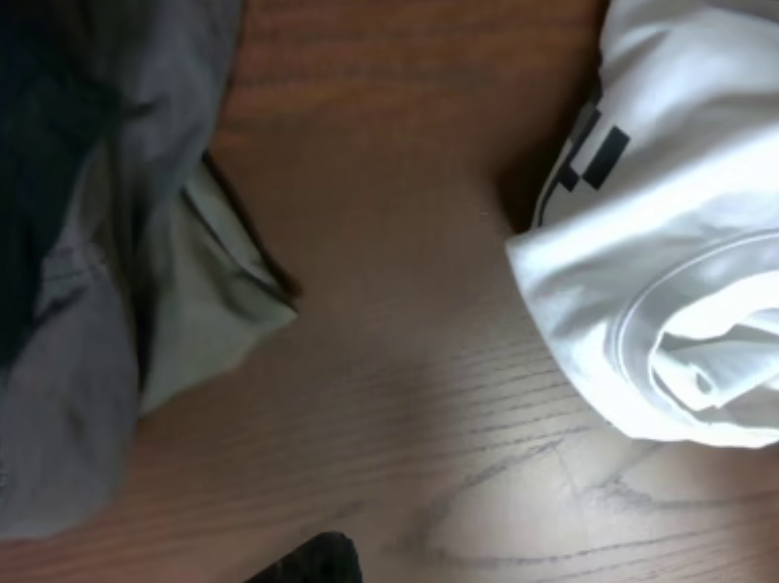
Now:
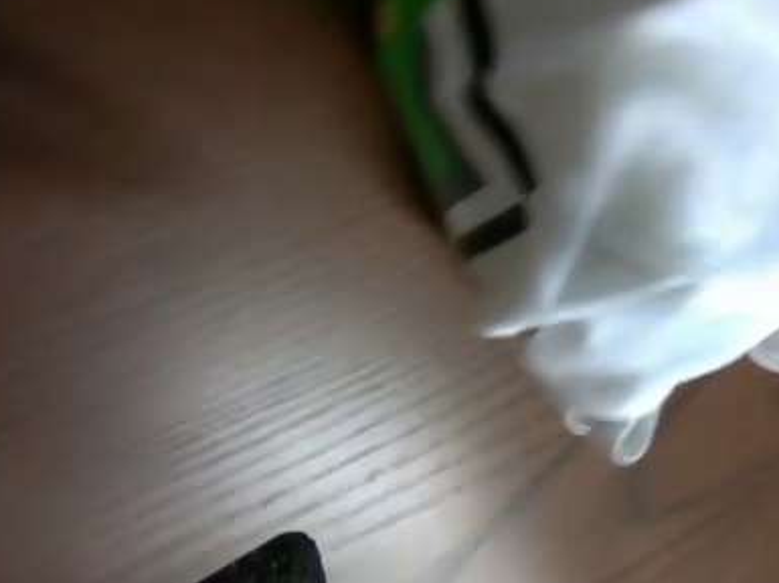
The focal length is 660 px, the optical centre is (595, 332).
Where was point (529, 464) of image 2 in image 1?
hidden
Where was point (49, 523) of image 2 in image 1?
[481, 347]
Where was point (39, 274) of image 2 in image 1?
[507, 231]
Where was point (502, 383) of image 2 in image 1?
hidden
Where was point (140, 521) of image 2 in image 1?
[514, 359]
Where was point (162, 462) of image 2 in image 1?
[530, 332]
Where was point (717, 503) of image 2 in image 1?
out of view
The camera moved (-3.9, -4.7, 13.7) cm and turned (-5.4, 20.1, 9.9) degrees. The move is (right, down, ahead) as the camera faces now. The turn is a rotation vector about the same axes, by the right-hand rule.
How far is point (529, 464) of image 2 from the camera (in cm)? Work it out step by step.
In image 1: hidden, so can't triangulate
Depth ≈ 22.6 cm
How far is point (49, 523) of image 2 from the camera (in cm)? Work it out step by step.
In image 1: (481, 347)
Lens distortion: too large to triangulate
Depth ≈ 15.2 cm
